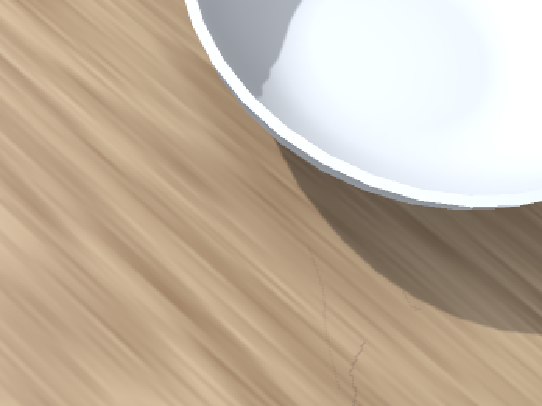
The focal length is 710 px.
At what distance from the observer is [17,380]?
0.548 ft

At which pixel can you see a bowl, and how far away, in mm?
(433, 25), 231 mm

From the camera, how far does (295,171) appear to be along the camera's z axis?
20.4cm

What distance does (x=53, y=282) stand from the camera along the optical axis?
17.9 centimetres

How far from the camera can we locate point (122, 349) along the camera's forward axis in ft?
0.572

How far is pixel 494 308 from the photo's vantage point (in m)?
0.195

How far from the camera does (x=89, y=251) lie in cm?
18.4

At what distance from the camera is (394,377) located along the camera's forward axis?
18.2 centimetres

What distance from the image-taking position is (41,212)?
0.187 m

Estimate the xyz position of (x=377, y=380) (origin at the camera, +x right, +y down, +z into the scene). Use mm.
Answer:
(27, 46, 181)
